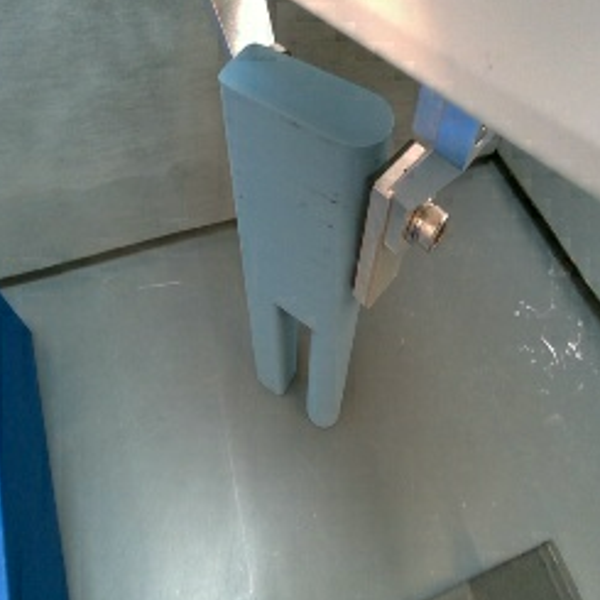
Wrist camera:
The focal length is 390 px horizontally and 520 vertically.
The distance between the lens and point <280, 532> is 197 millimeters.
Of point <42, 544> and point <162, 400>, the camera is farther from point <162, 400>.
The distance separating point <18, 214> and point <111, 476> is roughly 153 millimeters.
From the lens, point <6, 329> is about 211 millimeters away.
From the lens, point <111, 476> is about 207 millimeters away.
The vector from point <280, 532> to point <6, 329> has a length of 176 millimeters.
